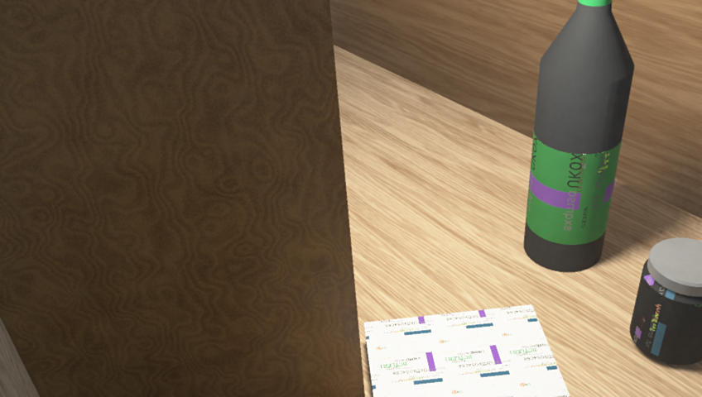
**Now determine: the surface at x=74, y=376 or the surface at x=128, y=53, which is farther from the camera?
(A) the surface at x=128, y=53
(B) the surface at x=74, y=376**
B

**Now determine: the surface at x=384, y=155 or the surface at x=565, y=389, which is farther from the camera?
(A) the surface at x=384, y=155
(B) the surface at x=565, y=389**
A

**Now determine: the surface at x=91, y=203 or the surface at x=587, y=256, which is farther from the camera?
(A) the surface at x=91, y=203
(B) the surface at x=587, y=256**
B

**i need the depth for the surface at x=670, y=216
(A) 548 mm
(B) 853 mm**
B

